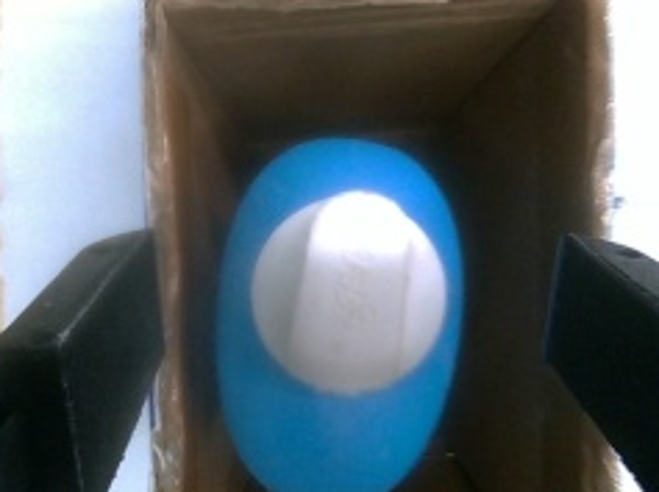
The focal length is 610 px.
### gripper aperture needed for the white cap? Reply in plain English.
Around 31 millimetres across.

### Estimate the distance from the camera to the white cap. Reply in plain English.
Estimated at 92 millimetres.

